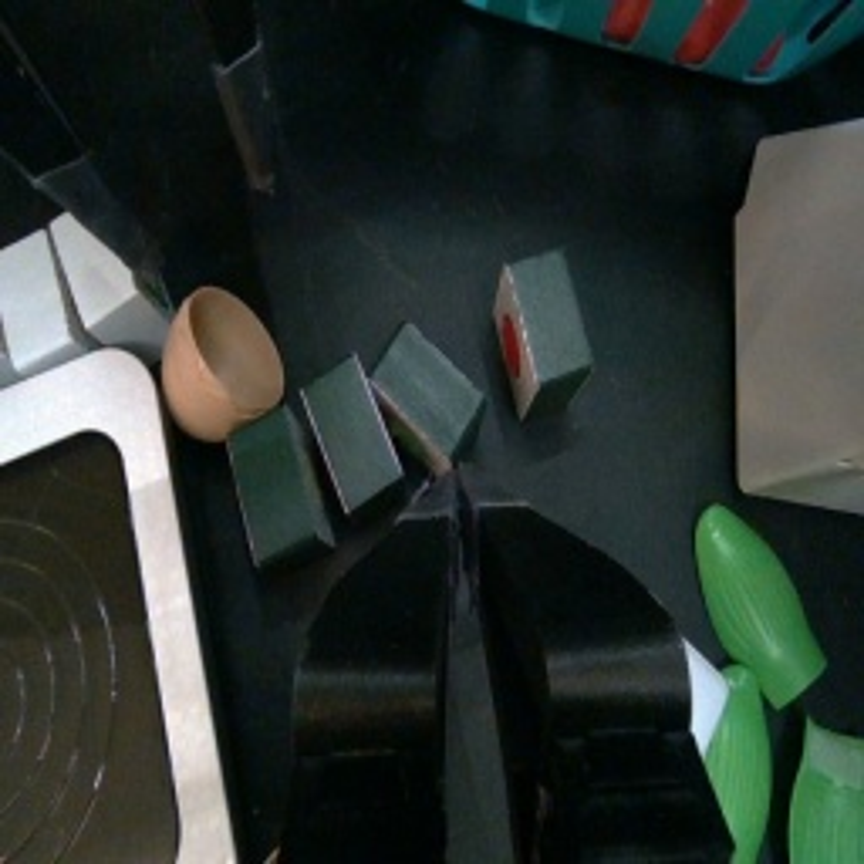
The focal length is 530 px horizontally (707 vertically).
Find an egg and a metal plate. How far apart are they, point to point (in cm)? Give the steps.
Egg: at (221, 356), depth: about 18.7 cm
Metal plate: at (69, 592), depth: about 17.0 cm
Gap in the image plane: about 7.3 cm
Depth gap = 18.7 - 17.0 = 1.7 cm
Distance = sqrt(gap in the image plane^2 + depth gap^2) = sqrt(7.3^2 + 1.7^2) = 7.5 cm
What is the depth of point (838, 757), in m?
0.18
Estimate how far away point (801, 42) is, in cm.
21.5
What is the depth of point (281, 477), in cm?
17.2
